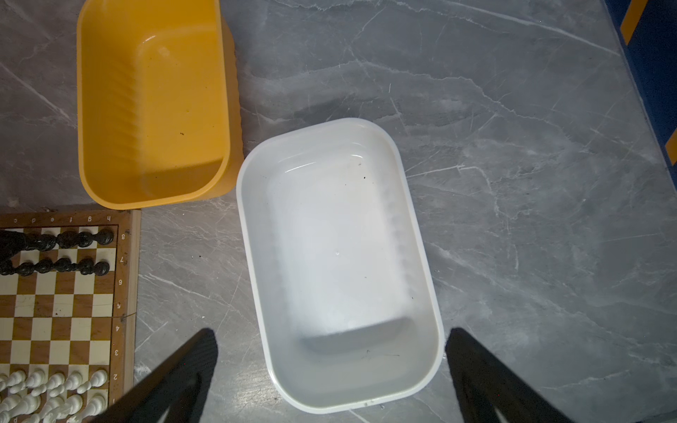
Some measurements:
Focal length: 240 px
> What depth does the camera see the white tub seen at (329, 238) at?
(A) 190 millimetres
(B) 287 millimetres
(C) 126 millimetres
B
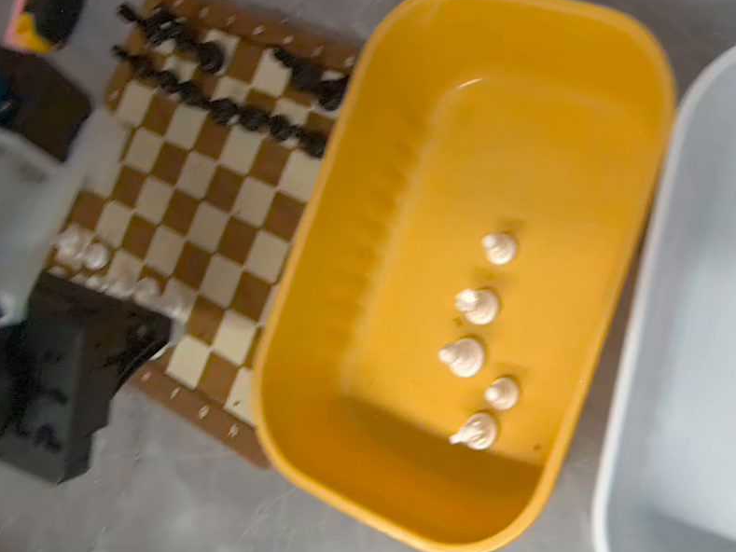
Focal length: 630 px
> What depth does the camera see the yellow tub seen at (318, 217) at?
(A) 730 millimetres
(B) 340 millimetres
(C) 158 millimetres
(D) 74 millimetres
B
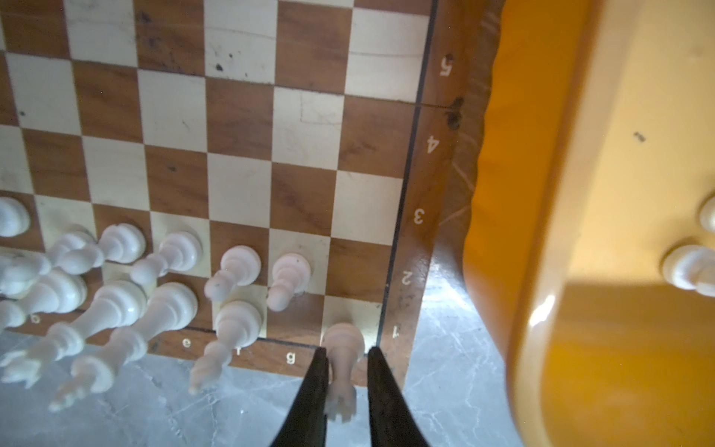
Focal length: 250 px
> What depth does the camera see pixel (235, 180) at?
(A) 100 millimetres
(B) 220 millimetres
A
